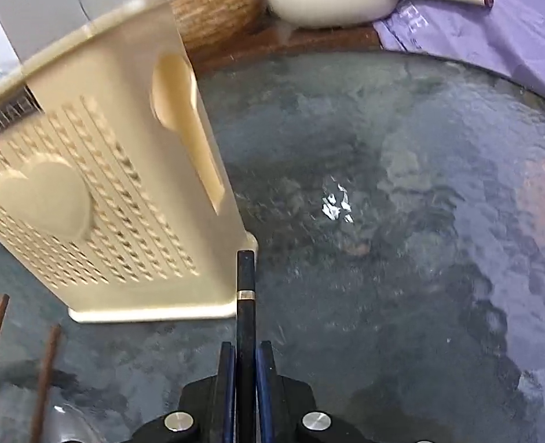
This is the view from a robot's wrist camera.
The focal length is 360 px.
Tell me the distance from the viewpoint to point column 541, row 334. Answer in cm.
~13.4 cm
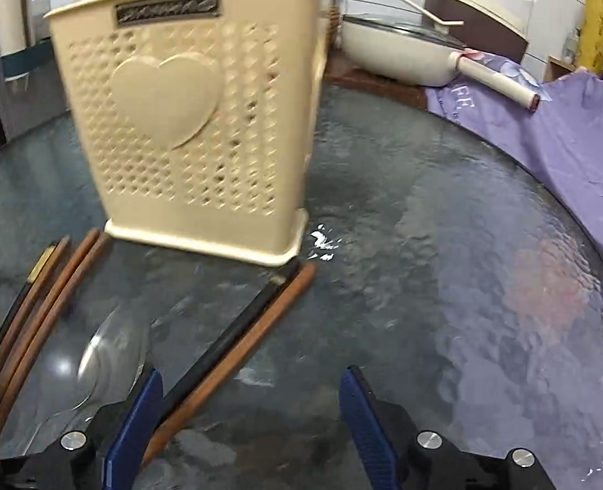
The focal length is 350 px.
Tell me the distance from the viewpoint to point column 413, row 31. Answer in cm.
~56.8 cm
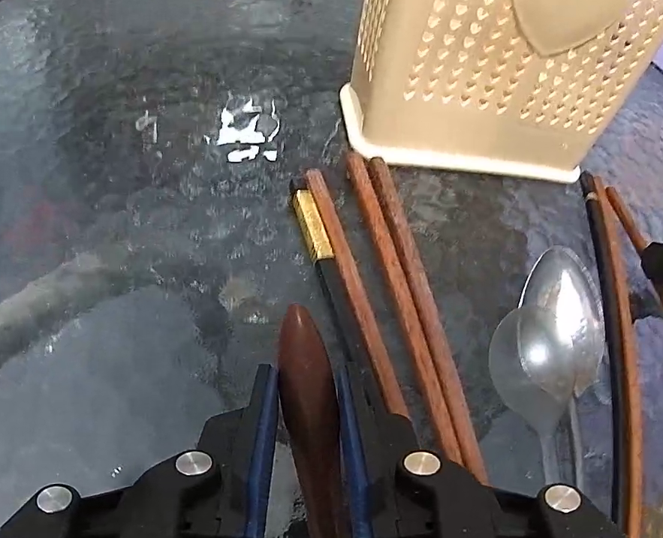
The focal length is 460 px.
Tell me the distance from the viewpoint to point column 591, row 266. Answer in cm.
~19.5 cm
